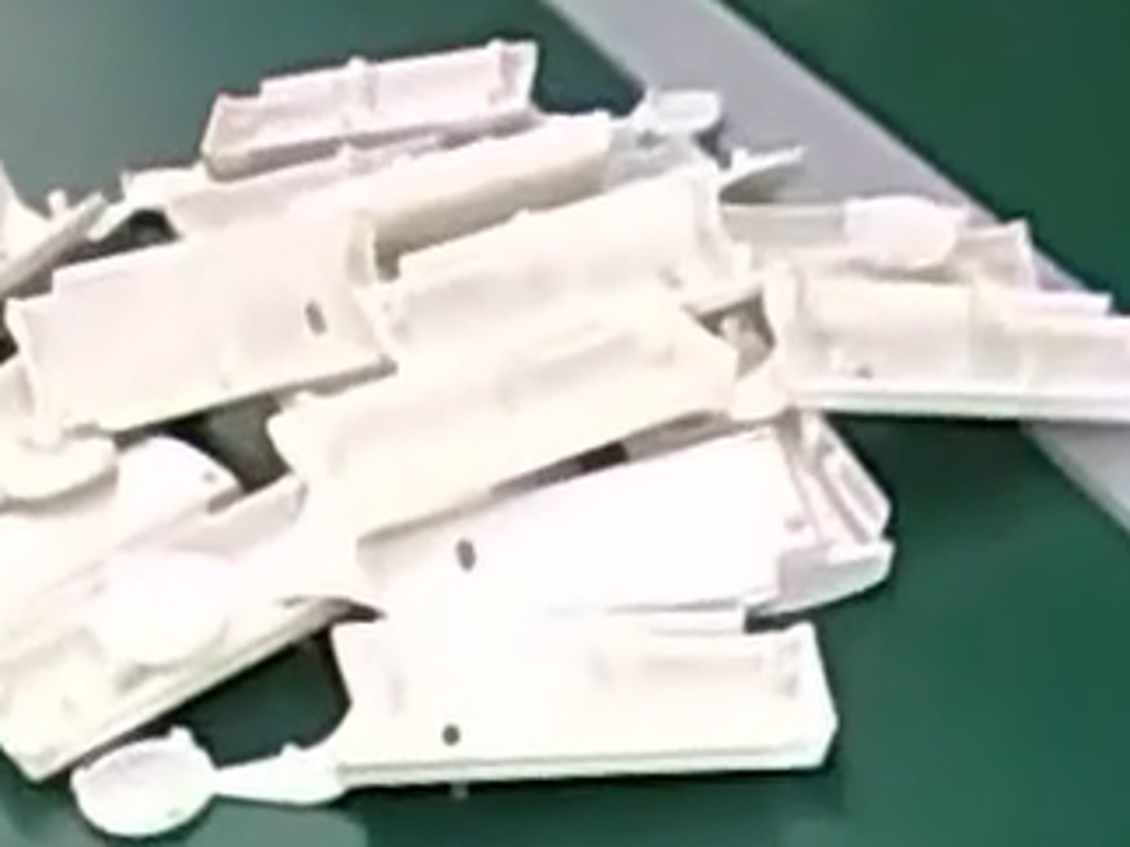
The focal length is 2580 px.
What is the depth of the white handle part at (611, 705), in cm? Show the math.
Endpoints: (325, 740), (838, 731)
Physical span ≈ 9.2 cm
Span in pixels = √((838 - 325)² + (740 - 731)²) = 513 px
Distance from the camera = focal length · physical span / span in pixels = 2580 · 9.2 / 513 = 46.3 cm
